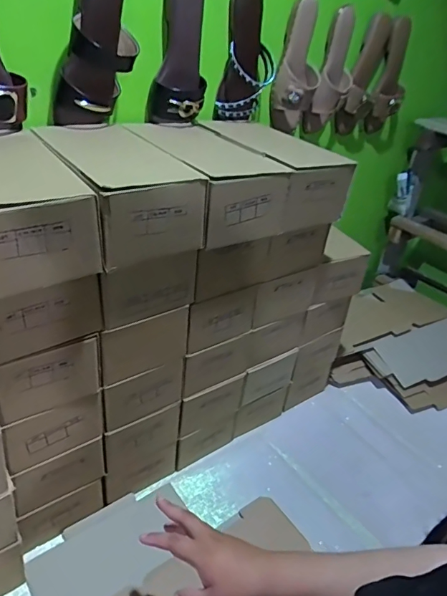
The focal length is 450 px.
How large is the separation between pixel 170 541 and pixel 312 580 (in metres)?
0.166

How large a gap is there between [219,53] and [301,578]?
31.53 inches

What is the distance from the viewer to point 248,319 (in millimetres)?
784

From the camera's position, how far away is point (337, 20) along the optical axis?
944mm

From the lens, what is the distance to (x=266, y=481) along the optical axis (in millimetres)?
885

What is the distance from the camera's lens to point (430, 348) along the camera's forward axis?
3.884ft

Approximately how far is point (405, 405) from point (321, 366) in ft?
0.826

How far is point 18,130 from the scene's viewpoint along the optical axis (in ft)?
2.115

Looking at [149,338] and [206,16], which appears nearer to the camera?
[149,338]

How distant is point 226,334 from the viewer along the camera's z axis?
2.488 ft

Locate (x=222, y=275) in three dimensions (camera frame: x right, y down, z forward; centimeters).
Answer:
(-0.2, -3.4, 67.7)

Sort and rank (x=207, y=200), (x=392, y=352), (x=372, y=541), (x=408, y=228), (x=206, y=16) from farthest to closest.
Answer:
(x=408, y=228), (x=392, y=352), (x=372, y=541), (x=206, y=16), (x=207, y=200)

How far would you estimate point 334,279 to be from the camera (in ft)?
2.935

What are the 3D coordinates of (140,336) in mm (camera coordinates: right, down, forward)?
(-119, 55, 640)

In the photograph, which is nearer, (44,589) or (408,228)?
(44,589)

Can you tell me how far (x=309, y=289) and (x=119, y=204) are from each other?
46.3cm

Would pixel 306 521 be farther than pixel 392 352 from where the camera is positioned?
No

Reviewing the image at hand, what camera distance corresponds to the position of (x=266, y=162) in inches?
27.15

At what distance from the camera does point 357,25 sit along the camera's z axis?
98.8 cm

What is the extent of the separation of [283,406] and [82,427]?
1.675 ft

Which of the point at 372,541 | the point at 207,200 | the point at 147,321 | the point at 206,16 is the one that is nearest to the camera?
the point at 207,200

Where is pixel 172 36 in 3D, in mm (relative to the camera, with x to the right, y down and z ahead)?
(-82, -423, 722)

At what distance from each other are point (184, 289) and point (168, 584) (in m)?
0.456
